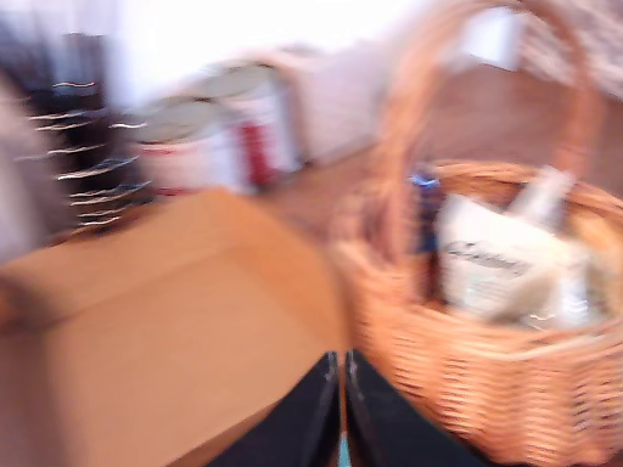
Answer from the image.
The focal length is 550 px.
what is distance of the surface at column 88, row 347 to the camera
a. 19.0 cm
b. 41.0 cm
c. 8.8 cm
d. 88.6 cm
b
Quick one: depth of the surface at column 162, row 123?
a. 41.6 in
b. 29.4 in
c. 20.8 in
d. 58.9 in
c
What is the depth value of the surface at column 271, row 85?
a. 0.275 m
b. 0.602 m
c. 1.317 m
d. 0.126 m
b
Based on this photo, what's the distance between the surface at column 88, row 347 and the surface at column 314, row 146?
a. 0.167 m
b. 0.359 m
b
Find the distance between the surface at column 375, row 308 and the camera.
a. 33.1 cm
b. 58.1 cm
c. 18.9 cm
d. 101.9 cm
a
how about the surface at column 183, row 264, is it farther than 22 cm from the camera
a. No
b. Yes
b
